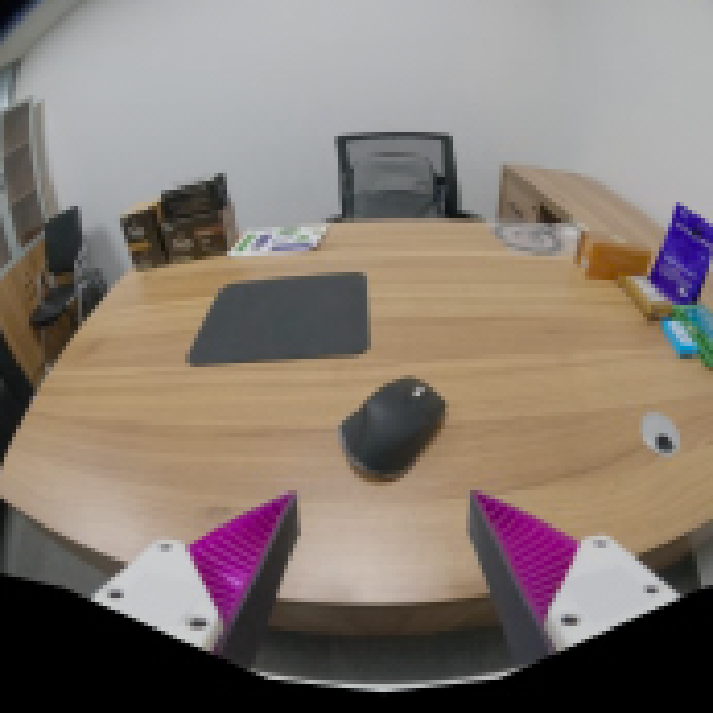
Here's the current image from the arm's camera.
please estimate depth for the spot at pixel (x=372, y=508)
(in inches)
11.9
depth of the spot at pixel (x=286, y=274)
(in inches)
24.7
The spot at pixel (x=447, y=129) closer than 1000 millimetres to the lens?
No.
